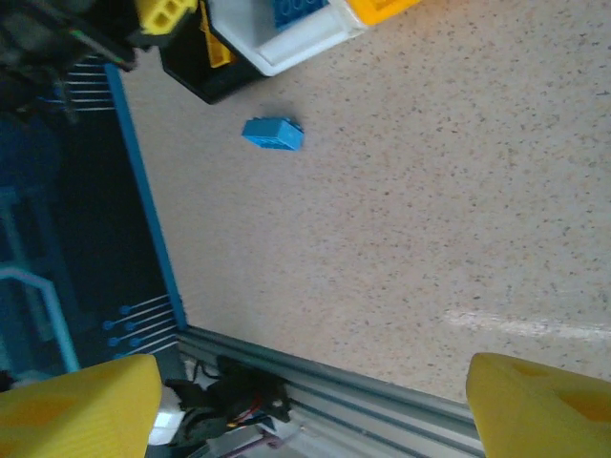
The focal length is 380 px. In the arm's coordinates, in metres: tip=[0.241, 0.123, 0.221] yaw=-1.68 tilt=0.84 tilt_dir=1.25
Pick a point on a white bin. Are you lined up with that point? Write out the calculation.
White bin: pixel (242, 21)
Spot straight below the gripper: (563, 215)
Error right in the image ≈ -0.255 m
Error up in the image ≈ 0.142 m
Image right, in the arm's axes = (cos(yaw), sin(yaw)) = (cos(-1.68), sin(-1.68)) = (-0.109, -0.994)
Image up, in the arm's axes = (-sin(yaw), cos(yaw)) = (0.994, -0.109)
Move = error right × image right + error up × image up = -0.255 × (-0.109, -0.994) + 0.142 × (0.994, -0.109) = (0.169, 0.238) m
Goal = tip + move = (0.241, 0.123) + (0.169, 0.238) = (0.410, 0.361) m
Distance to move = √(0.169² + 0.238²) = 0.292 m
Lined up (within 0.02 m)? 0.292 ≥ 0.02, so no
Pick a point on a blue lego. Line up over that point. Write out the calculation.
Blue lego: pixel (268, 133)
Spot straight below the gripper: (563, 215)
Error right in the image ≈ -0.251 m
Error up in the image ≈ 0.045 m
Image right, in the arm's axes = (cos(yaw), sin(yaw)) = (cos(-1.68), sin(-1.68)) = (-0.109, -0.994)
Image up, in the arm's axes = (-sin(yaw), cos(yaw)) = (0.994, -0.109)
Move = error right × image right + error up × image up = -0.251 × (-0.109, -0.994) + 0.045 × (0.994, -0.109) = (0.072, 0.245) m
Goal = tip + move = (0.241, 0.123) + (0.072, 0.245) = (0.313, 0.368) m
Distance to move = √(0.072² + 0.245²) = 0.255 m
Already lined up (within 0.02 m)? 0.255 ≥ 0.02, so no
